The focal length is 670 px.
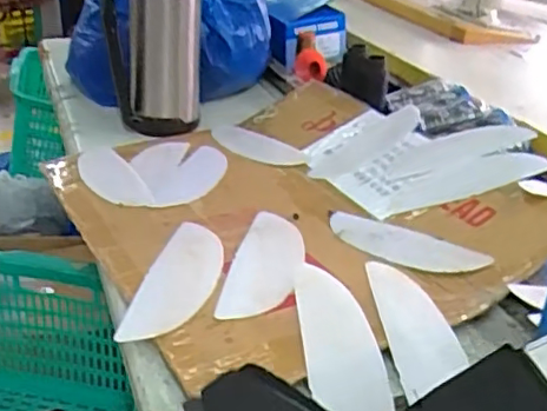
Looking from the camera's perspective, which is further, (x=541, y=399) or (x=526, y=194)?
(x=526, y=194)

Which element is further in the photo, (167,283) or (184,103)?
(184,103)

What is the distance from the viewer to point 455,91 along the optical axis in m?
1.03

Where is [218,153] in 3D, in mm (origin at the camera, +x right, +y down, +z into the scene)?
(-81, -76, 977)

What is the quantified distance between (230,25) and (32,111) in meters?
0.84

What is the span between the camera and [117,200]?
85.4cm

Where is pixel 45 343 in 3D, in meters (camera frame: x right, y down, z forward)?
(-0.368, 0.222, 1.074)

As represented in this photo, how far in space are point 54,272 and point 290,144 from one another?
397mm

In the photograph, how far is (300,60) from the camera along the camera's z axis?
1.25 metres

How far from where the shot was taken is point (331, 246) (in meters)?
0.77

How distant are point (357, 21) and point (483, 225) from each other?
2.331ft

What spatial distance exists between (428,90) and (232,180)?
36.4 cm

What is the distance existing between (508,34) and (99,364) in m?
0.98

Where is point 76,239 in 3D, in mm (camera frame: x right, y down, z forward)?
(-437, 75, 1466)

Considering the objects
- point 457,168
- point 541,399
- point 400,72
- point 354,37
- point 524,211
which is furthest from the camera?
point 354,37

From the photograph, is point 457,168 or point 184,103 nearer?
point 457,168

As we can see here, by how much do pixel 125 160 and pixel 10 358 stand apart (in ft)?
1.29

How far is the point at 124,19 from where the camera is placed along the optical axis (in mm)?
1047

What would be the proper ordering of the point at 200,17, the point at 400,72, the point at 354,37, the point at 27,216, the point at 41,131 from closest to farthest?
the point at 200,17, the point at 400,72, the point at 354,37, the point at 27,216, the point at 41,131

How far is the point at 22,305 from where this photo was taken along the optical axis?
3.436 ft

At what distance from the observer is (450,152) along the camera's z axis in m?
0.87

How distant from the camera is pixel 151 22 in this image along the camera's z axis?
99.4 cm

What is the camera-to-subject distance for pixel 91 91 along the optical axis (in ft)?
4.03
